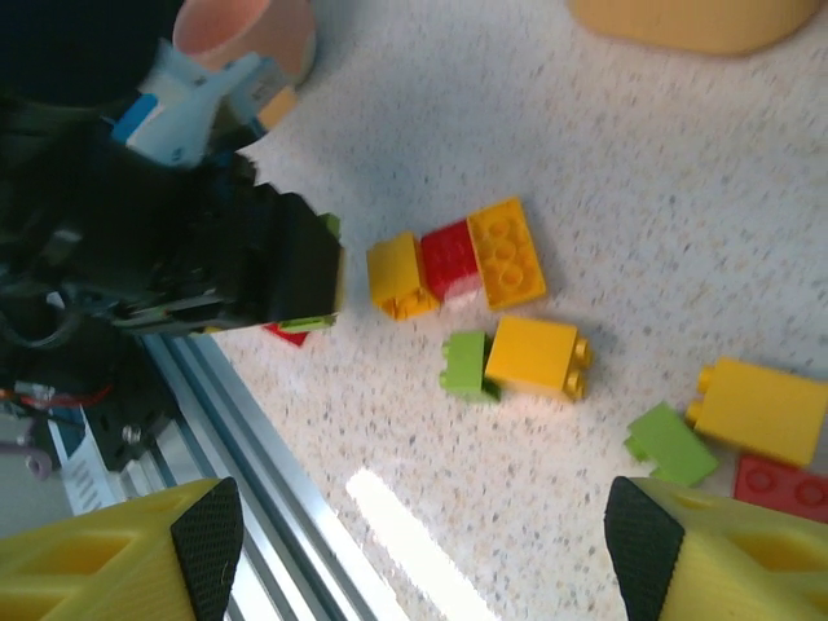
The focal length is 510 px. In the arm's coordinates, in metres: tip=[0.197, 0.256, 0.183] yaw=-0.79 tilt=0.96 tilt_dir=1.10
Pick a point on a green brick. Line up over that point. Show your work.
Green brick: pixel (660, 439)
Spot straight below the gripper: (576, 529)
Error right in the picture ≈ 0.043 m
Error up in the picture ≈ 0.032 m
Picture right, in the arm's axes = (cos(yaw), sin(yaw)) = (cos(-0.79), sin(-0.79)) = (0.704, -0.710)
Picture up, in the arm's axes = (-sin(yaw), cos(yaw)) = (0.710, 0.704)
Move = error right × picture right + error up × picture up = 0.043 × (0.704, -0.710) + 0.032 × (0.710, 0.704) = (0.053, -0.008) m
New position = tip + move = (0.197, 0.256) + (0.053, -0.008) = (0.250, 0.248) m
Length of the move = √(0.053² + (-0.008)²) = 0.054 m
Lined up to begin with (within 0.02 m)? 0.054 ≥ 0.02, so no
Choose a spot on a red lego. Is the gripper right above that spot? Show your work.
Red lego: pixel (449, 264)
Spot straight below the gripper: (576, 529)
Error right in the picture ≈ -0.048 m
Error up in the picture ≈ 0.142 m
Picture right, in the arm's axes = (cos(yaw), sin(yaw)) = (cos(-0.79), sin(-0.79)) = (0.704, -0.710)
Picture up, in the arm's axes = (-sin(yaw), cos(yaw)) = (0.710, 0.704)
Move = error right × picture right + error up × picture up = -0.048 × (0.704, -0.710) + 0.142 × (0.710, 0.704) = (0.067, 0.134) m
New position = tip + move = (0.197, 0.256) + (0.067, 0.134) = (0.264, 0.390) m
Length of the move = √(0.067² + 0.134²) = 0.150 m
Lined up (within 0.02 m)? 0.150 ≥ 0.02, so no
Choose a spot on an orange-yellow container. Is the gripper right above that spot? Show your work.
Orange-yellow container: pixel (712, 26)
Spot straight below the gripper: (576, 529)
Error right in the picture ≈ 0.107 m
Error up in the picture ≈ 0.232 m
Picture right, in the arm's axes = (cos(yaw), sin(yaw)) = (cos(-0.79), sin(-0.79)) = (0.704, -0.710)
Picture up, in the arm's axes = (-sin(yaw), cos(yaw)) = (0.710, 0.704)
Move = error right × picture right + error up × picture up = 0.107 × (0.704, -0.710) + 0.232 × (0.710, 0.704) = (0.240, 0.087) m
New position = tip + move = (0.197, 0.256) + (0.240, 0.087) = (0.437, 0.343) m
Length of the move = √(0.240² + 0.087²) = 0.255 m
Lined up (within 0.02 m)? 0.255 ≥ 0.02, so no
